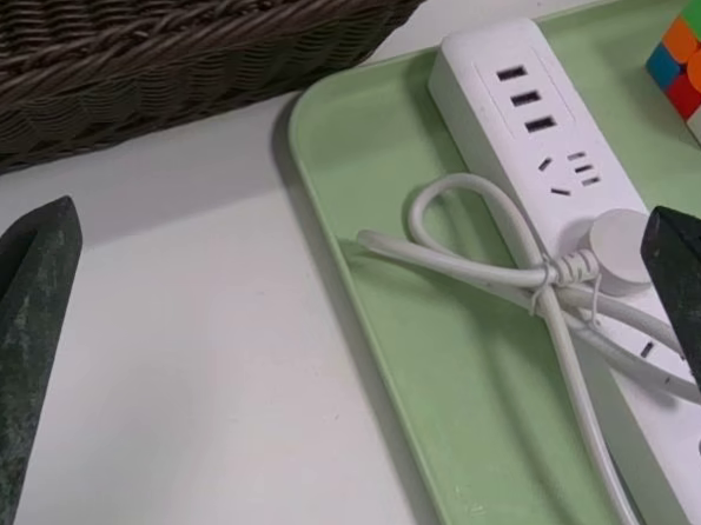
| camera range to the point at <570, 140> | 32cm |
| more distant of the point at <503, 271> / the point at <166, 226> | the point at <166, 226> |
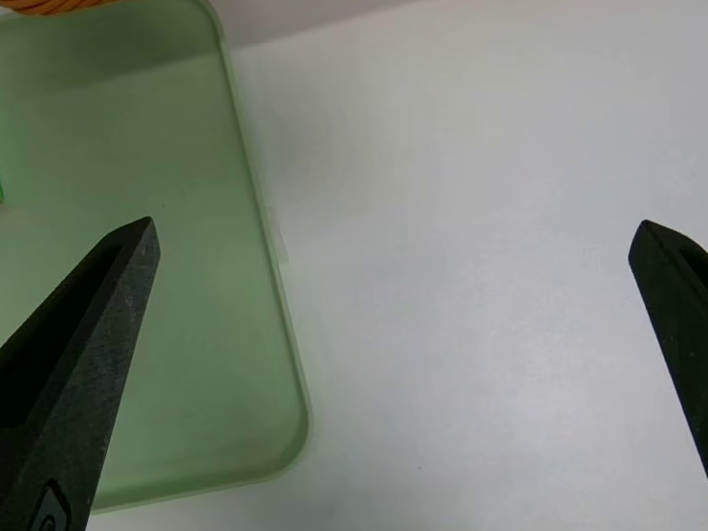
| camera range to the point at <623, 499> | 34cm |
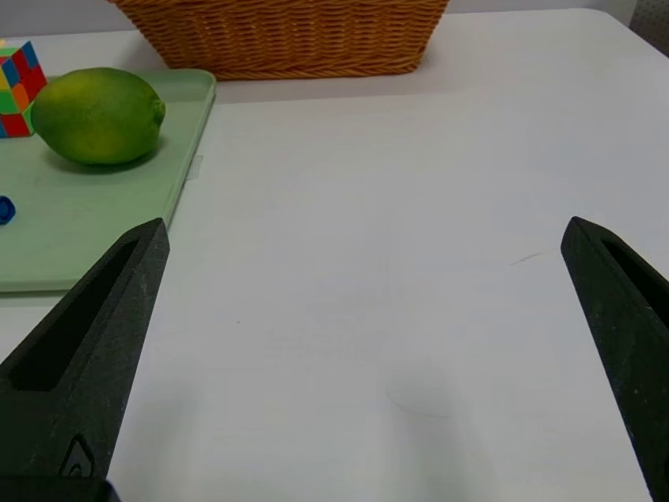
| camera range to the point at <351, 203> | 31cm |
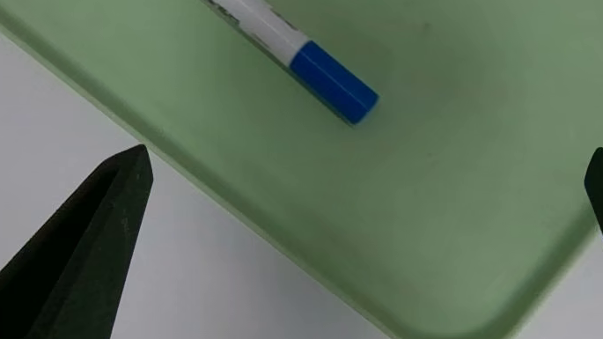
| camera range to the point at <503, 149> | 25cm |
